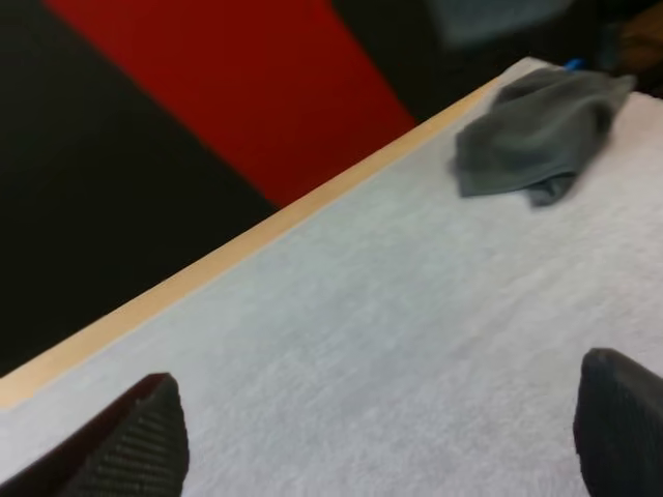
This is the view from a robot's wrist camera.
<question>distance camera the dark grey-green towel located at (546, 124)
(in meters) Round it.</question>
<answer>0.63 meters.</answer>
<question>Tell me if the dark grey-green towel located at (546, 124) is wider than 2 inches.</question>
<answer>Yes.</answer>
